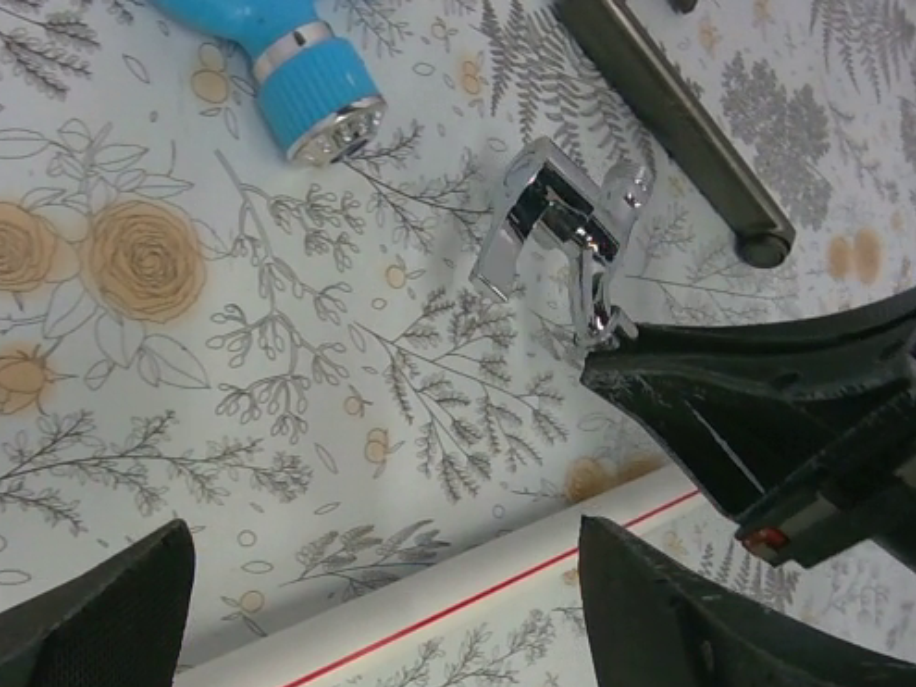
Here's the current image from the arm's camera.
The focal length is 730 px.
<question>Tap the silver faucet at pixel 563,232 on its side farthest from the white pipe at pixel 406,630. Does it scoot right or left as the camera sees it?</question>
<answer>Left</answer>
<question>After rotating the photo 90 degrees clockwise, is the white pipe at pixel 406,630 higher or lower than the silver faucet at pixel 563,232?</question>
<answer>Higher</answer>
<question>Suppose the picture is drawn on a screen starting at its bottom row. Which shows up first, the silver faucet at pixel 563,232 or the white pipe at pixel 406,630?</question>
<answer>The white pipe</answer>
